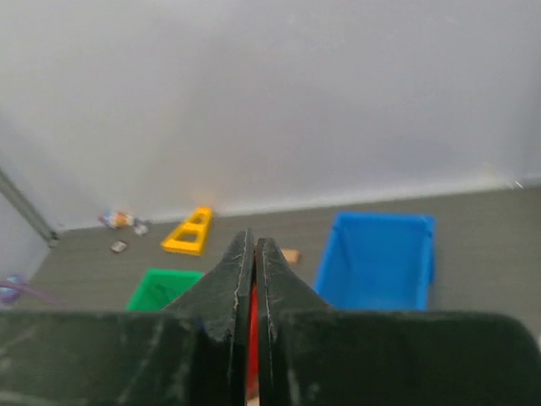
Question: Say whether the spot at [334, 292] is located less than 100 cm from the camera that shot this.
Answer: yes

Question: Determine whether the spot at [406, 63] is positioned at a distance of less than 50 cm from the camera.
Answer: no

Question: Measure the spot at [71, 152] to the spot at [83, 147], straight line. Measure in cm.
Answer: Around 3.6 cm.

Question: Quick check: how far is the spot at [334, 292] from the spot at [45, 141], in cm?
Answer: Just about 69.5 cm.

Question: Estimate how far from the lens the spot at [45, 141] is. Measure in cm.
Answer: I'd estimate 89.1 cm.

